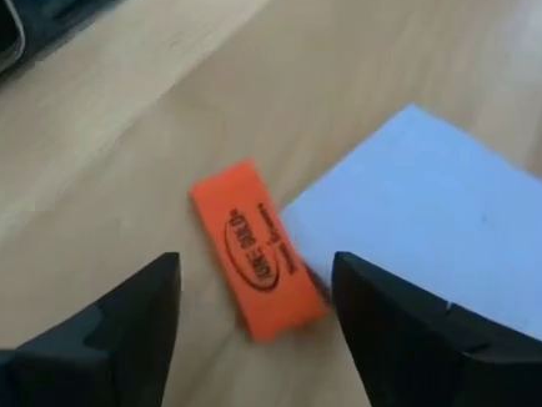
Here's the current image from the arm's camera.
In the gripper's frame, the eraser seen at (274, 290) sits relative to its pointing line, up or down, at 0.007 m down.
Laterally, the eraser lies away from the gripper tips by 0.005 m to the right.
